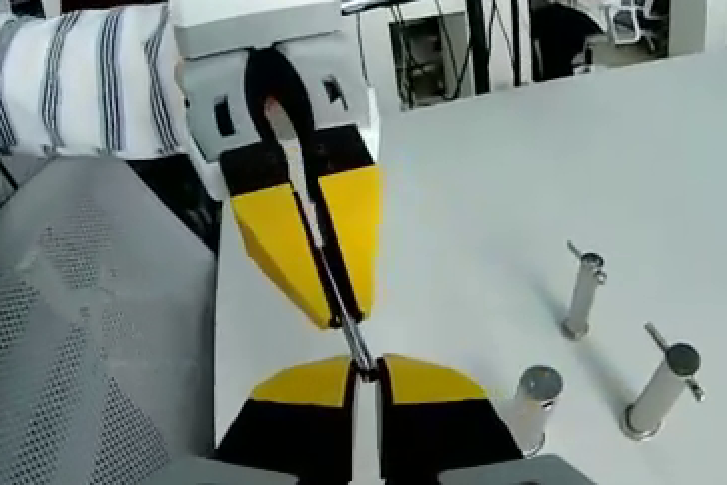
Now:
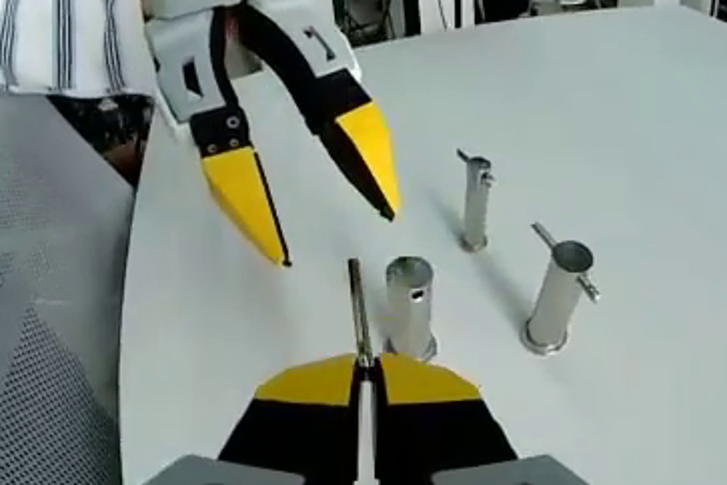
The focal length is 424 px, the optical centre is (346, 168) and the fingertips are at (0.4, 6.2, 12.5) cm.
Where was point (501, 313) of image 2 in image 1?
[600, 398]
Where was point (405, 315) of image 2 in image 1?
[531, 419]
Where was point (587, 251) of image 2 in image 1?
[694, 352]
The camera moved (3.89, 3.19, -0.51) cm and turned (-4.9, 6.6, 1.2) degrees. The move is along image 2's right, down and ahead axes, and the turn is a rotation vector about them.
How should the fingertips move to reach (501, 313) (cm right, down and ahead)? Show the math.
Match in image 1: (600, 398)
Lens distortion: too large to triangulate
Estimated depth: about 21.4 cm
Right of the camera: about 8.6 cm
Down from the camera: about 8.0 cm
From the fingertips = (right, down, depth) - fingertips = (8.6, 8.0, 21.4) - (0.4, 6.2, 12.5) = (8.2, 1.8, 8.9) cm
Is that point where the fingertips would close? no
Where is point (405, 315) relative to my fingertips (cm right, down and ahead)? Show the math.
Match in image 1: (531, 419)
Lens distortion: too large to triangulate
Estimated depth: about 17.3 cm
Right of the camera: about 2.5 cm
Down from the camera: about 6.3 cm
From the fingertips = (right, down, depth) - fingertips = (2.5, 6.3, 17.3) - (0.4, 6.2, 12.5) = (2.1, 0.1, 4.8) cm
Is that point where the fingertips would close? no
